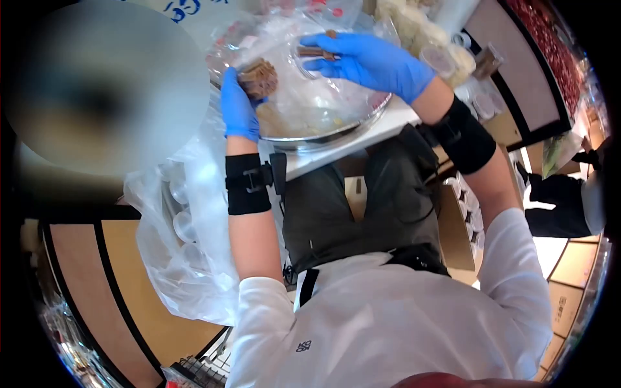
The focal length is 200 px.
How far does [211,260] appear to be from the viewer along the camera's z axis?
30.1 centimetres

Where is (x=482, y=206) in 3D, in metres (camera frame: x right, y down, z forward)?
(0.272, 0.023, 0.234)

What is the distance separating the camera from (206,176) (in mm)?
328

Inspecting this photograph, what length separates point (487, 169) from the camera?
199 millimetres

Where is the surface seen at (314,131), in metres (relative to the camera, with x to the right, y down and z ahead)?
(0.000, -0.130, 0.410)

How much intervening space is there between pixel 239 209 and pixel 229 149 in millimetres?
98

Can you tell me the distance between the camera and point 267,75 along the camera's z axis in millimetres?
280

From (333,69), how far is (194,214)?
1.090 ft

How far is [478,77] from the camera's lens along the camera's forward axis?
1.237 ft

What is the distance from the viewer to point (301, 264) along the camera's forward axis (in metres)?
0.496

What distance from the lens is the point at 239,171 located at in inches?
12.00

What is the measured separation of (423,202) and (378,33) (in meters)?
0.406

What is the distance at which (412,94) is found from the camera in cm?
20.3

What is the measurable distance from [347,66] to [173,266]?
0.442 meters

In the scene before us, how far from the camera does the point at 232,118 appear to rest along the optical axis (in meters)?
0.280

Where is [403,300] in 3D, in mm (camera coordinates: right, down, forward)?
(128, 154, 234)

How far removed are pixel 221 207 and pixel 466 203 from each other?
67.7cm
